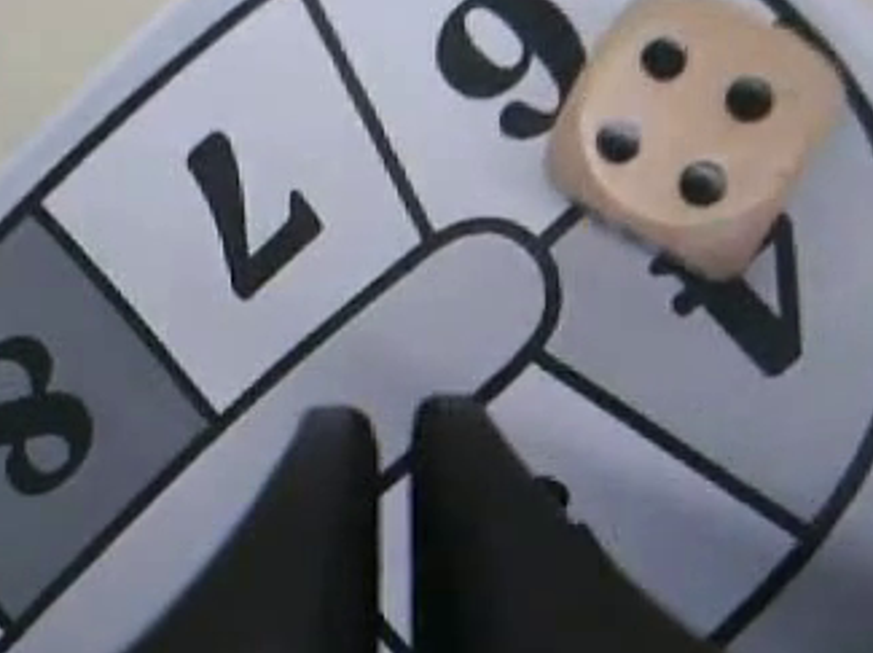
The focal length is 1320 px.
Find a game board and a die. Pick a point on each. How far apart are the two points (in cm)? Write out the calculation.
Game board: pixel (291, 210), depth ≈ 20.2 cm
Die: pixel (697, 116), depth ≈ 16.2 cm
Difference in the image plane ≈ 5.2 cm
Depth difference = 20.2 - 16.2 = 4.0 cm
Straight-line distance = √(difference in the image plane² + depth difference²) = √(5.2² + 4.0²) = 6.6 cm
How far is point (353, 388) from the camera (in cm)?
19.8
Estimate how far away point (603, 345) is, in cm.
19.1
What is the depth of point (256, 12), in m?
0.205
